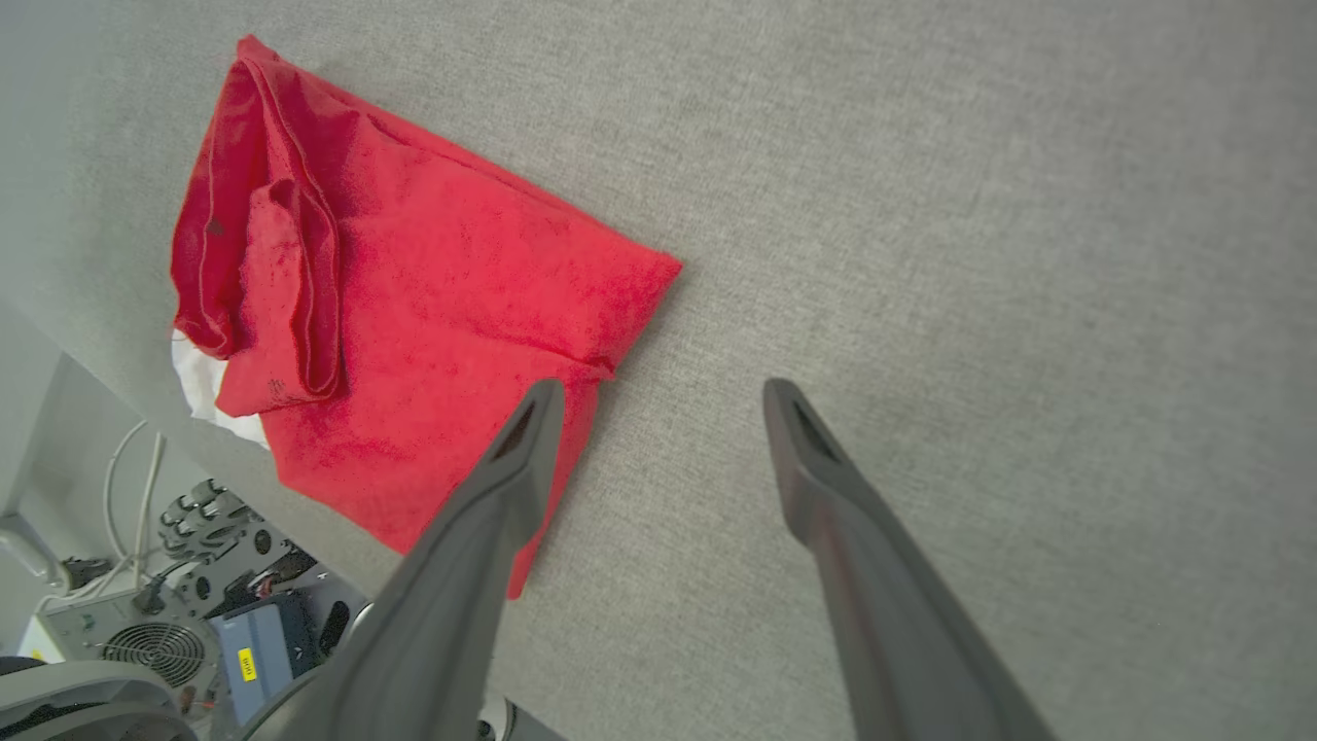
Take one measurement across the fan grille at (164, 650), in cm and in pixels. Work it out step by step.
Real span ≈ 11.6 cm
Endpoints: (118, 632), (201, 665)
Apparent span = √((201 − 118)² + (665 − 632)²) = 89 px
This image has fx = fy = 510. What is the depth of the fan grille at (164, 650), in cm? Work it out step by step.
Distance from the camera = focal length × real span ÷ apparent span = 510 × 11.6 ÷ 89 = 66.5 cm
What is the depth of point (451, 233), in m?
0.20
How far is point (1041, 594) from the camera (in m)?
0.16
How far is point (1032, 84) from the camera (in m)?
0.17
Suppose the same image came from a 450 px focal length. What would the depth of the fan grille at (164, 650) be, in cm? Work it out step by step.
Distance from the camera = focal length × real span ÷ apparent span = 450 × 11.6 ÷ 89 = 58.7 cm
